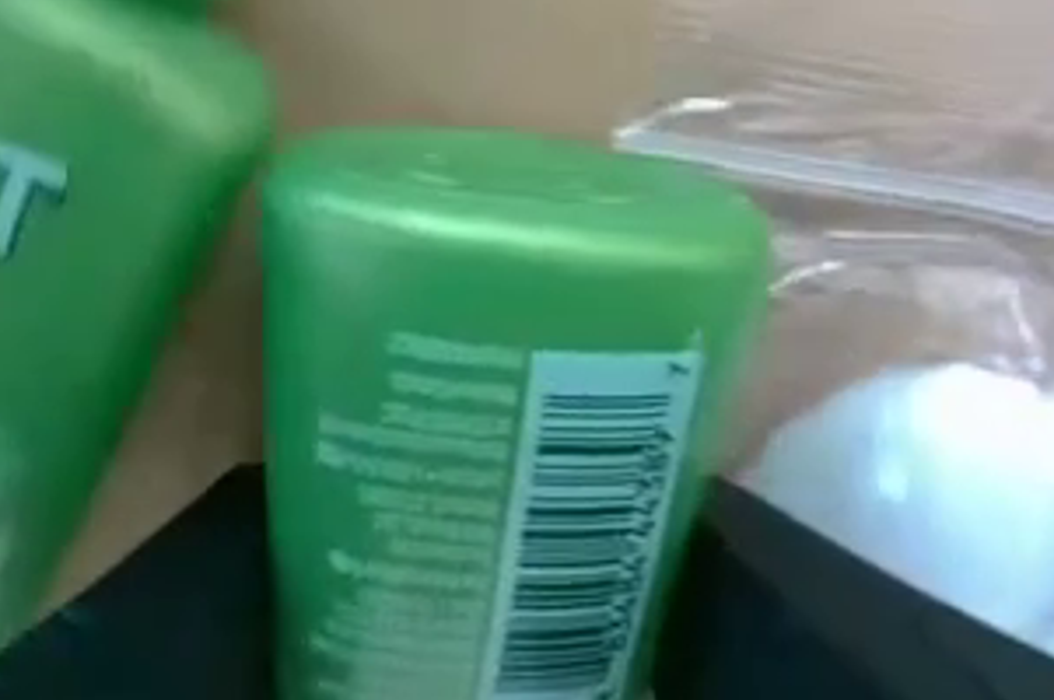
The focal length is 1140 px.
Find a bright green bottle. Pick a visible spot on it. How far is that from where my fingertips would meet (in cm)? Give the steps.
Where the fingertips would meet: at (481, 525), depth ≈ 10.9 cm
Bright green bottle: at (460, 547), depth ≈ 8.2 cm
Ahead = object depth - fingertip depth = 8.2 - 10.9 = -2.7 cm
Right of the fingertips ≈ -0.4 cm
Down from the fingertips ≈ -0.3 cm
Total distance = √(ahead² + right² + down²) = √((-2.7)² + (-0.4)² + (-0.3)²) = 2.7 cm
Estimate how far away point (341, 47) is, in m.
0.101
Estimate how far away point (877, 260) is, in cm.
10.3
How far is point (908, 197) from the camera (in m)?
0.101
